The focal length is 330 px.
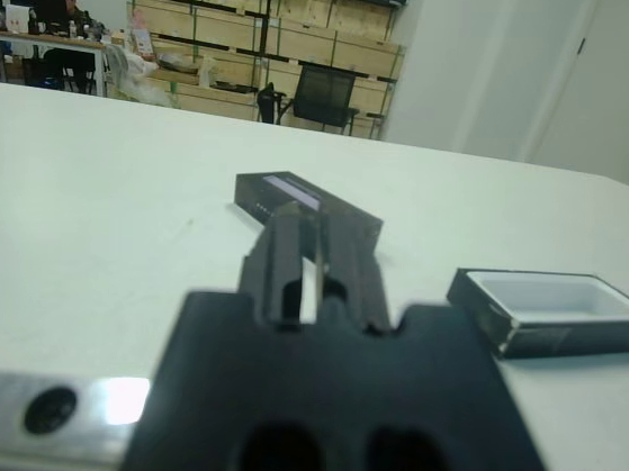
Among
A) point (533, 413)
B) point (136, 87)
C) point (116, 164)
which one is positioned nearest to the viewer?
point (533, 413)

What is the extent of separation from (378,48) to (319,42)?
0.453m

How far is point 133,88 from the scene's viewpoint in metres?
2.107

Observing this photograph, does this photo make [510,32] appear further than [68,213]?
Yes

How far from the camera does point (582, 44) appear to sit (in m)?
2.219

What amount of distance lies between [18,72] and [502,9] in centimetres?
359.3

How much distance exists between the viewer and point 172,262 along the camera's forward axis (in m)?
0.192

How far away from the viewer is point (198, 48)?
2.461 meters

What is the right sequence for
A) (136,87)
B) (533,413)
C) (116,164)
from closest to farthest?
(533,413) < (116,164) < (136,87)

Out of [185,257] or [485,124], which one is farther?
[485,124]

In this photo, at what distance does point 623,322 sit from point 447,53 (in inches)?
101.96

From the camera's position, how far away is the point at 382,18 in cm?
250.0

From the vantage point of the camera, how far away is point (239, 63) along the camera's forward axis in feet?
8.304

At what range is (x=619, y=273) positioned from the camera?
28.5cm

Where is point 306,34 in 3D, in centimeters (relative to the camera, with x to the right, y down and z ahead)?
(-5.9, -150.4, 247.9)

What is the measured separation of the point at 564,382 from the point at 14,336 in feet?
0.792

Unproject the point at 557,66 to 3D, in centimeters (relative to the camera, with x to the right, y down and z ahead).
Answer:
(167.8, -116.7, 229.0)

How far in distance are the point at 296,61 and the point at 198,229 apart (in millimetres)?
2670

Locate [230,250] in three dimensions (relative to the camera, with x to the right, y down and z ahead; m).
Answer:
(-0.055, 0.009, 0.214)

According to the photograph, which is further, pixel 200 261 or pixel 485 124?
pixel 485 124

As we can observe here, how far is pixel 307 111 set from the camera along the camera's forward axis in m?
2.426

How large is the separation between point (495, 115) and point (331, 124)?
119.8 cm

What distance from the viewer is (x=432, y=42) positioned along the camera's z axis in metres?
2.258
